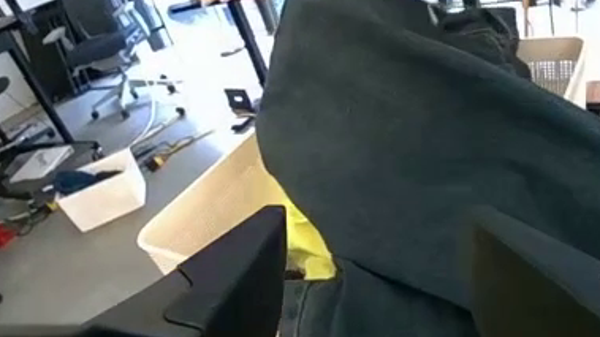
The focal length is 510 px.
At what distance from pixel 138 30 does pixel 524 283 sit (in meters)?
4.666

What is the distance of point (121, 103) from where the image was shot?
4.567 m

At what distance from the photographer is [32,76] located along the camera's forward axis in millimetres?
3636

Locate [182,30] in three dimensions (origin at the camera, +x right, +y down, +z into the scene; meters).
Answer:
(-1.036, -1.226, 4.533)

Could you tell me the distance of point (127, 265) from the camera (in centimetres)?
247.0

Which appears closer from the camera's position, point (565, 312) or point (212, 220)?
point (565, 312)

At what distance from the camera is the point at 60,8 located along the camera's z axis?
4.028 meters

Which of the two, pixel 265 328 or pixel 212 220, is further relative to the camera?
pixel 212 220

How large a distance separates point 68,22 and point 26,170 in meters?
1.227

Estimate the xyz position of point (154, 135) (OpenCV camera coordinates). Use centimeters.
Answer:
(-108.9, -25.4, 389.1)

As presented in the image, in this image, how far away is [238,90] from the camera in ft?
12.478

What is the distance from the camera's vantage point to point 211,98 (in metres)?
4.134

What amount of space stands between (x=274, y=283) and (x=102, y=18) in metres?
4.557

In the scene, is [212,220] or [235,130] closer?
[212,220]

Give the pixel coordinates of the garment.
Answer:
(478, 166)

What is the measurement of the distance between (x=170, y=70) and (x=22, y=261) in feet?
7.540

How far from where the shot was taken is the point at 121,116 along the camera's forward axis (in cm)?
436.6

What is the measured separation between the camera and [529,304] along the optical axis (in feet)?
0.245
